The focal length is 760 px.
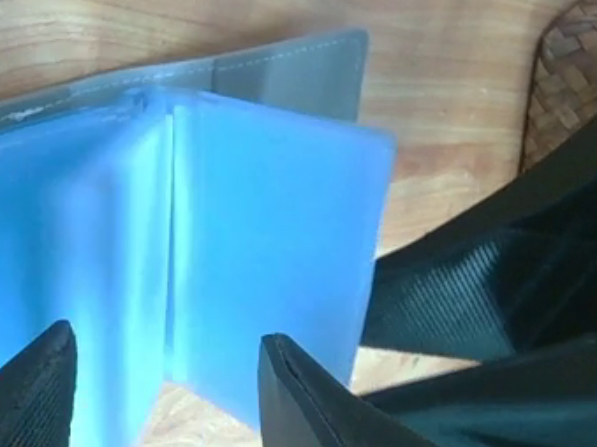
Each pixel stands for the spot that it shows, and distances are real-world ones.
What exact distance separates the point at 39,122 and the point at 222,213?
0.050 m

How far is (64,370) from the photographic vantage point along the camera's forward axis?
0.399ft

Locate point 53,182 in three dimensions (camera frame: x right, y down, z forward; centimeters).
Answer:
(-5.6, -1.0, 16.9)

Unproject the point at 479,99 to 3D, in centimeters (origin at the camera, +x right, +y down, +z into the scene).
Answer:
(7.7, -5.4, 35.0)

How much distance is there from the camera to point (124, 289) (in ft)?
0.593

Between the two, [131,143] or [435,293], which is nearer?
[131,143]

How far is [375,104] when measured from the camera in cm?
28.8

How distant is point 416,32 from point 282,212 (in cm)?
13.3

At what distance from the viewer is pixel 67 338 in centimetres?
13.2

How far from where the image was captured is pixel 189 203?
19.1cm

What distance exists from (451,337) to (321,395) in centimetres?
11.9

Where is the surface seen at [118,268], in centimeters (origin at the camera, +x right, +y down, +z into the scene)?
(-4.3, 1.1, 17.8)

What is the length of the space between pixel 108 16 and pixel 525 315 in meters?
0.136

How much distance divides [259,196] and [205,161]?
1.6 cm

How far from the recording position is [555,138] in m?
0.386

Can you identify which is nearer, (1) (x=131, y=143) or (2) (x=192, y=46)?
(1) (x=131, y=143)

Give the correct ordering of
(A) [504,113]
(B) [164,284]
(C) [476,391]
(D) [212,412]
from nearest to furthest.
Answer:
(C) [476,391], (B) [164,284], (D) [212,412], (A) [504,113]

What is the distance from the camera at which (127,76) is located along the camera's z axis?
0.616 feet

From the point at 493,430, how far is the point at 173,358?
8.3 cm

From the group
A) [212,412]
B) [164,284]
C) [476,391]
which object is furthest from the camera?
[212,412]

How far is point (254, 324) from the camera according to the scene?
0.644 feet

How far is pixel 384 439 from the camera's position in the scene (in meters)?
0.093

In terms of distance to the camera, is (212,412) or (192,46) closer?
(192,46)
